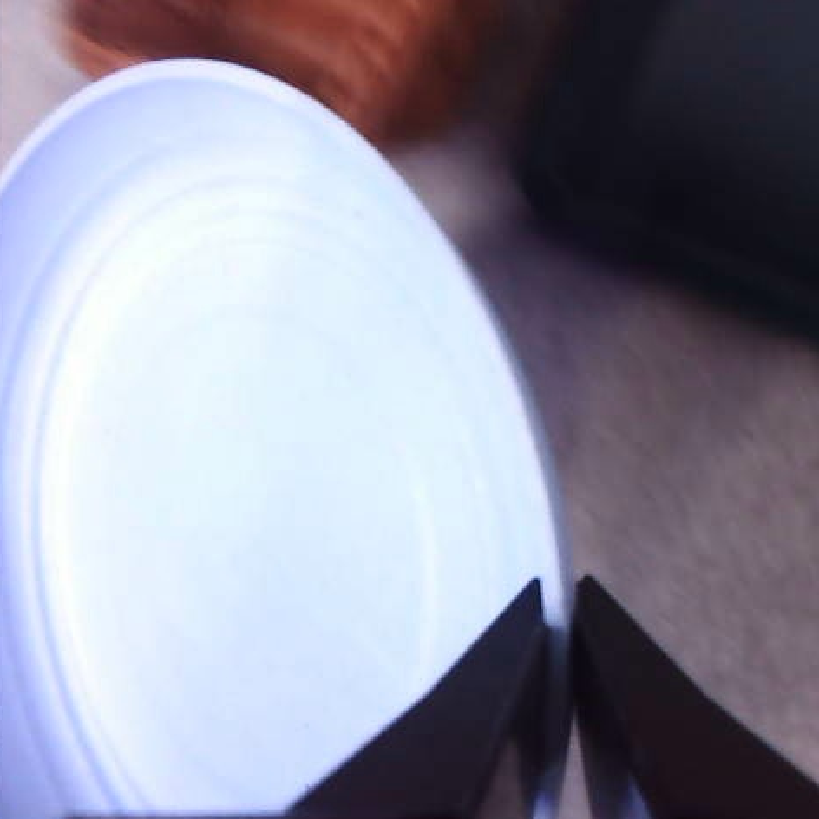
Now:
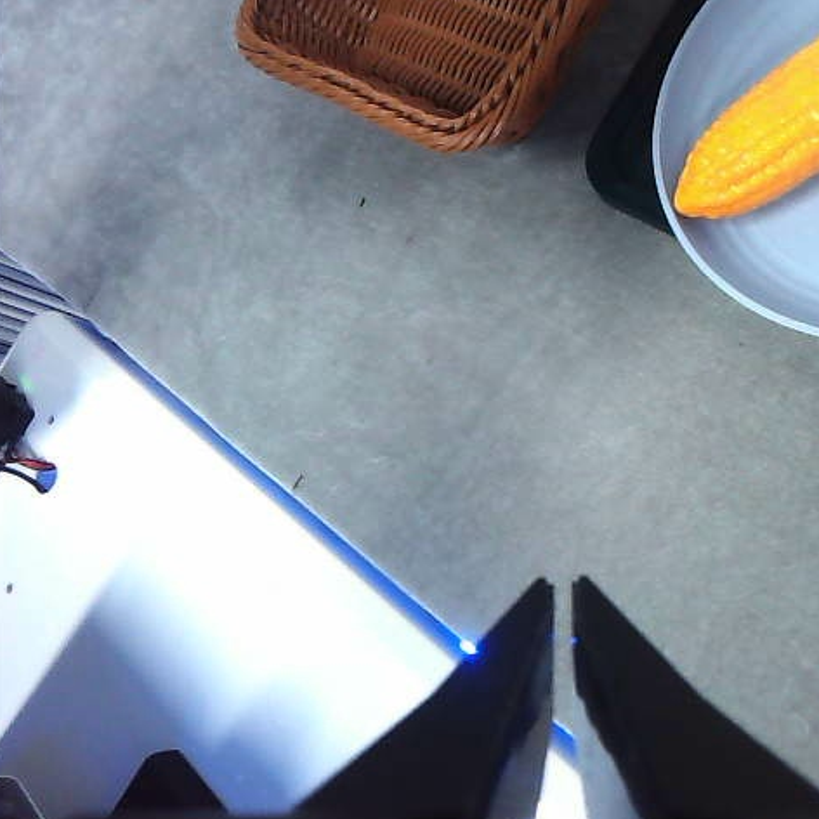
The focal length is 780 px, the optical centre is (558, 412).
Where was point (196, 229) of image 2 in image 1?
hidden
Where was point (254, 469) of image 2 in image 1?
hidden
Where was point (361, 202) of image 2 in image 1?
hidden
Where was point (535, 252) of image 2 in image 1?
hidden
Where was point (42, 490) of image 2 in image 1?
out of view
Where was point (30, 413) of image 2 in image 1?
out of view
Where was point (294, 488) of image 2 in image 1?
hidden
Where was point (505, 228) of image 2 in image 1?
hidden
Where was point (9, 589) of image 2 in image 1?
out of view
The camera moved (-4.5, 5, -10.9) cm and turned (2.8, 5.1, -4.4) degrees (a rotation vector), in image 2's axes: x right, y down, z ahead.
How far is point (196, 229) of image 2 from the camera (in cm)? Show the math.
Same point in image 1: hidden, so can't triangulate
Estimated depth ≈ 49.2 cm
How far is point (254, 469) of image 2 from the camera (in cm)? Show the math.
Same point in image 1: hidden, so can't triangulate
Estimated depth ≈ 42.8 cm
